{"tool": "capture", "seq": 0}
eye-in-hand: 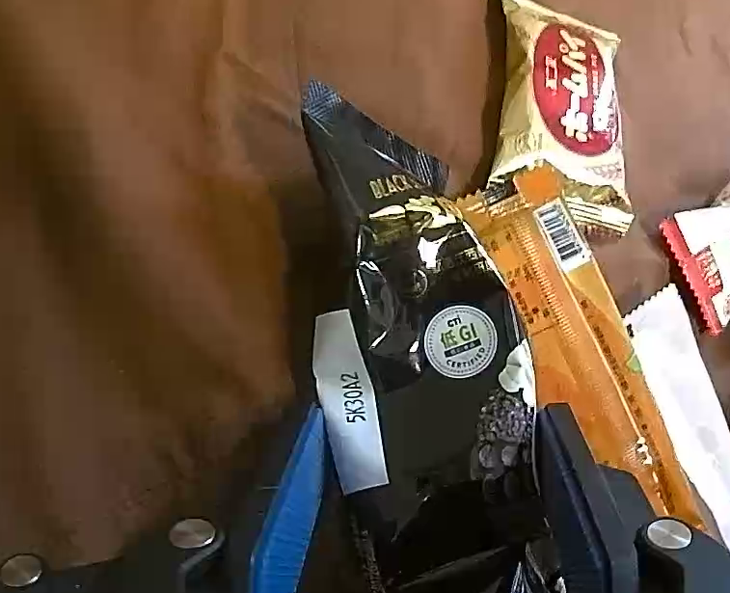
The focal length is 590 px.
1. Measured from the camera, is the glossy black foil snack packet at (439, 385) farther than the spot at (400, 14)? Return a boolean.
false
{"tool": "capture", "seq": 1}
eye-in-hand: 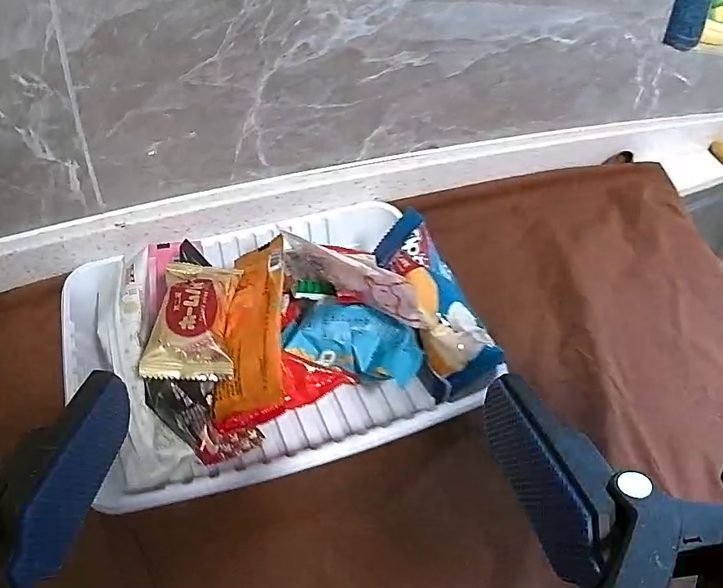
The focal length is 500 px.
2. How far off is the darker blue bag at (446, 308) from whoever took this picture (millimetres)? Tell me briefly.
About 332 mm.
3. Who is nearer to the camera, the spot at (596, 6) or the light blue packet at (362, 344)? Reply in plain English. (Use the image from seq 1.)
The light blue packet at (362, 344), by the look of it.
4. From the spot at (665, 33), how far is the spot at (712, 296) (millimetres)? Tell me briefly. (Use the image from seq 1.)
About 304 mm apart.
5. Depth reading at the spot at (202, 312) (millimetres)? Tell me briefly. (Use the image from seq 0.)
About 136 mm.
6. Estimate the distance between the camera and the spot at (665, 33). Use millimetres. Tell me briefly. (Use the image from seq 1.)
459 mm, roughly.
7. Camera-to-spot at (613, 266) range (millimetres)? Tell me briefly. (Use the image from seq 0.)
Around 175 mm.
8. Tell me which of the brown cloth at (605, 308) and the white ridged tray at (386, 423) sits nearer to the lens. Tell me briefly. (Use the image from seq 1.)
Closer: the white ridged tray
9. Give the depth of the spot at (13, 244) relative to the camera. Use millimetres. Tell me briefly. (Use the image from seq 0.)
Approximately 118 mm.
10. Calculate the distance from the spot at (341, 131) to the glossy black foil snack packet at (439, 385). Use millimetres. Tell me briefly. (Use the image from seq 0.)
It's about 55 mm.
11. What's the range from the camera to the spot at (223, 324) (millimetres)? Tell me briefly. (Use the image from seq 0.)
Maybe 137 mm.
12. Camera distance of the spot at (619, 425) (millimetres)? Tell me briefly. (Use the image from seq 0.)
140 mm, roughly.
